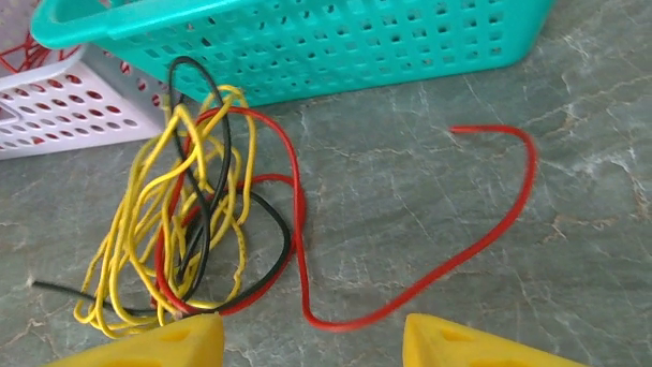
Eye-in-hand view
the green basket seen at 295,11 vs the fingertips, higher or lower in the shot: higher
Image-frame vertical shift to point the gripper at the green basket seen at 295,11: up
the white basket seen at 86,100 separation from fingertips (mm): 225
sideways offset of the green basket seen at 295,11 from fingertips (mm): 8 to the left
